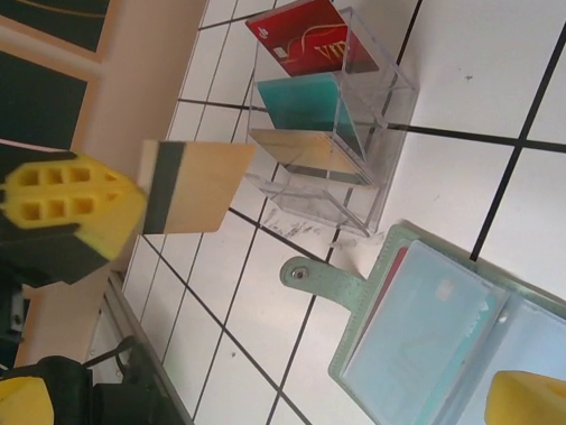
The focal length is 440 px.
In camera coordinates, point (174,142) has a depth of 20.3 centimeters.
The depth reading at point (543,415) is 7.6 centimeters.
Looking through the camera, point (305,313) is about 31.4 centimeters away.
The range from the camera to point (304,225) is 33.7 centimeters.
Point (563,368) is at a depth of 17.6 centimeters.
